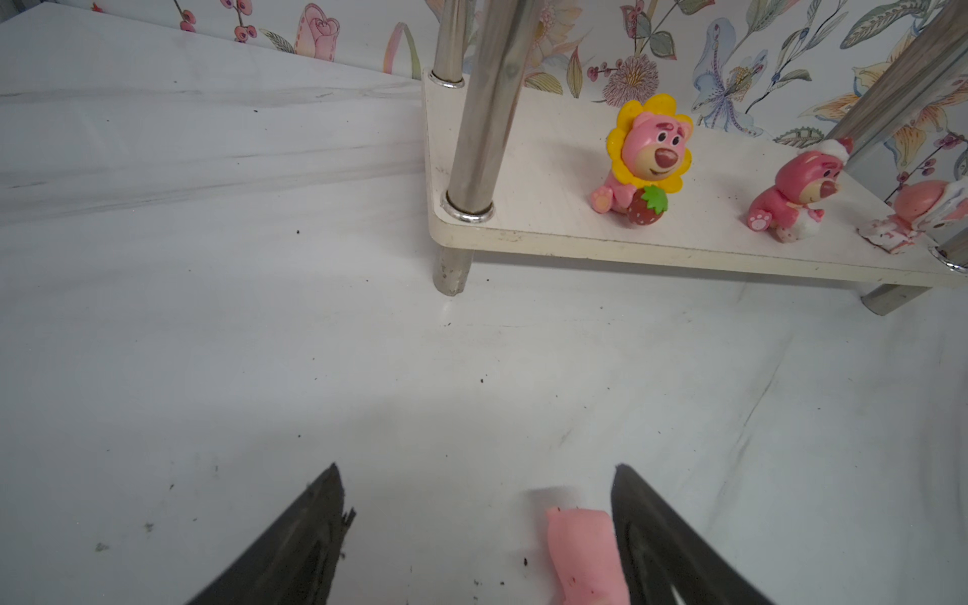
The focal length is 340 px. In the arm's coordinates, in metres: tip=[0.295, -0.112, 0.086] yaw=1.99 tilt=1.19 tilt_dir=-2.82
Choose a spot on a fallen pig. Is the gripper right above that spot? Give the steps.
Fallen pig: pixel (583, 555)
Where the gripper would land: (434, 536)
Gap right in the image ≈ 0.059 m
Gap up in the image ≈ -0.009 m
Image right, in the arm's axes = (cos(yaw), sin(yaw)) = (cos(1.99), sin(1.99)) = (-0.407, 0.913)
Image up, in the arm's axes = (-sin(yaw), cos(yaw)) = (-0.913, -0.407)
Move = gap right × image right + gap up × image up = 0.059 × (-0.407, 0.913) + (-0.009) × (-0.913, -0.407) = (-0.016, 0.058) m
New position = tip + move = (0.295, -0.112) + (-0.016, 0.058) = (0.279, -0.054) m
Distance to move = √((-0.016)² + 0.058²) = 0.060 m
Lined up (within 0.02 m)? 0.060 ≥ 0.02, so no
